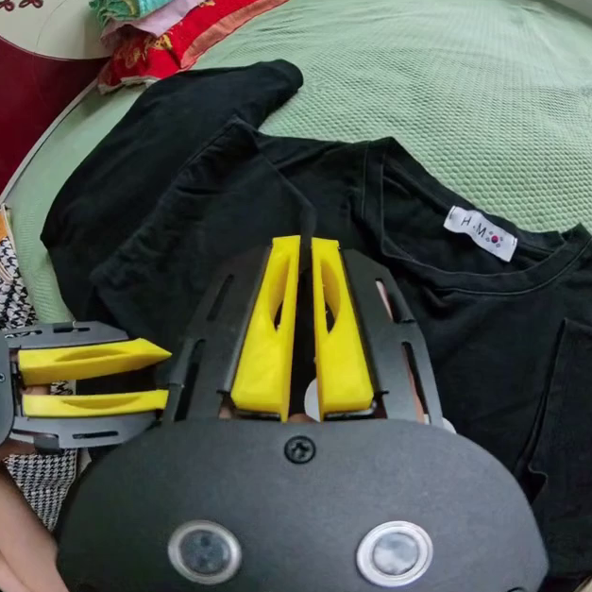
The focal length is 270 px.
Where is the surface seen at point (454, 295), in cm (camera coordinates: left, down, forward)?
(-10.6, 0.2, 16.0)

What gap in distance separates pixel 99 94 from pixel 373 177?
0.873 metres

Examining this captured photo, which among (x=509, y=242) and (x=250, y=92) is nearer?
(x=509, y=242)

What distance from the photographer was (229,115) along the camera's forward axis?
23.3 cm

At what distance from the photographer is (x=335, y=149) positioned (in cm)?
20.8

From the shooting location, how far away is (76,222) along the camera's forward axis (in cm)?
26.2

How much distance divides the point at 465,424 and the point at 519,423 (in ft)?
0.131

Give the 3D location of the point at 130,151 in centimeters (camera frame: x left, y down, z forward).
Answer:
(21.2, -17.1, 26.3)

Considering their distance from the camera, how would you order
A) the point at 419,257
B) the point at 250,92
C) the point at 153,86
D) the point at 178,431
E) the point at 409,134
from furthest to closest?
the point at 153,86 > the point at 250,92 > the point at 409,134 > the point at 419,257 > the point at 178,431

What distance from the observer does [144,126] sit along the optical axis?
27.1cm

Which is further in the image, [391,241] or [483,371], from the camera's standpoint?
[391,241]

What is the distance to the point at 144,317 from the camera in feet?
0.698

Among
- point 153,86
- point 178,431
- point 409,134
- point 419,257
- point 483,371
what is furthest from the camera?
point 153,86

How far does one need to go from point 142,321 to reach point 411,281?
21.9cm

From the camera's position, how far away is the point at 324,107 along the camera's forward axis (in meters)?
0.241

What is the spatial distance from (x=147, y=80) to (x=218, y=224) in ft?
1.664

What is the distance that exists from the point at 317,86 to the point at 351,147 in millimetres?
140

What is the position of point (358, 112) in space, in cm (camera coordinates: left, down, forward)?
(-6.4, -18.8, 22.7)

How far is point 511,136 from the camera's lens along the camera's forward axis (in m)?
0.174

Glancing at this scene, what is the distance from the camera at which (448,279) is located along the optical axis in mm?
164

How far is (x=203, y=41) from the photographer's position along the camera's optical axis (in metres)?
0.418

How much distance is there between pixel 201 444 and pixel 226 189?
0.224 metres
